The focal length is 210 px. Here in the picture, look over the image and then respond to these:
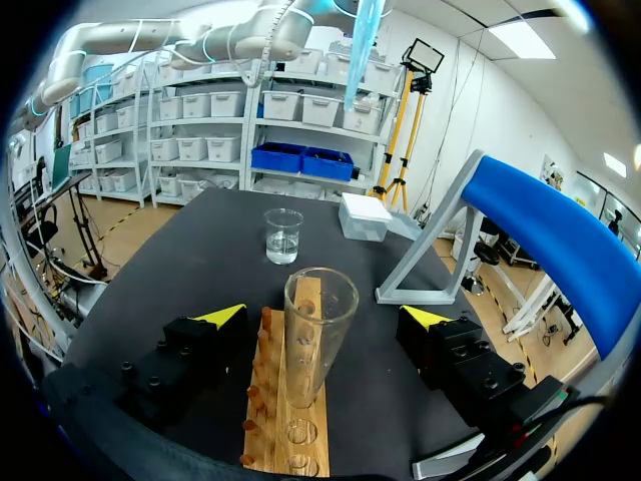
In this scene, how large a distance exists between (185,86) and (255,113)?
1.184 meters

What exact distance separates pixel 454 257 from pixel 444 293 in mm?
2069

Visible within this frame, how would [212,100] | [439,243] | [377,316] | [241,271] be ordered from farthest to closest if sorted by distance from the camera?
[439,243]
[212,100]
[241,271]
[377,316]

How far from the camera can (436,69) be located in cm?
109.5

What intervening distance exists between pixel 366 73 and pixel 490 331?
89.96 inches

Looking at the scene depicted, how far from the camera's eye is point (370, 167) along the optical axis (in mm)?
2178

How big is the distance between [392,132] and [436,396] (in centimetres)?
165.8

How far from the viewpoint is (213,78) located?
1263mm

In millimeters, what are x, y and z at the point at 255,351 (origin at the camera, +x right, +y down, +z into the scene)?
(-85, 144, 222)

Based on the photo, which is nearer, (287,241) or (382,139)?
(287,241)

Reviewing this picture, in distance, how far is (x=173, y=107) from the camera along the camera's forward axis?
4.418 ft

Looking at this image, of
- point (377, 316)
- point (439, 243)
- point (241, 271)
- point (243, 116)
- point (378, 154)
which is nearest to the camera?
point (377, 316)

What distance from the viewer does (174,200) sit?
1801mm

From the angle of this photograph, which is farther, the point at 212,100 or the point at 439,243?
the point at 439,243

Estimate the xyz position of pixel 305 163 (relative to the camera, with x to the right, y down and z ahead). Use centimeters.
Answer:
(-15.1, -55.9, 161.2)

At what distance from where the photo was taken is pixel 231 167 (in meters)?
1.674

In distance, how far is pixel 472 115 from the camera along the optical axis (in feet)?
6.060

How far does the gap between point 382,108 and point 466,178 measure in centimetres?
200.7

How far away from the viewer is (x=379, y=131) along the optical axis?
190.4 centimetres

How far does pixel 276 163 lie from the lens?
5.291 ft

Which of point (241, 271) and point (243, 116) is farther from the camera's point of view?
point (243, 116)

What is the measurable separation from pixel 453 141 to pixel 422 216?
104.7 cm

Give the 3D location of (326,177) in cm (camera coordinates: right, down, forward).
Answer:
(0.9, -45.9, 168.3)
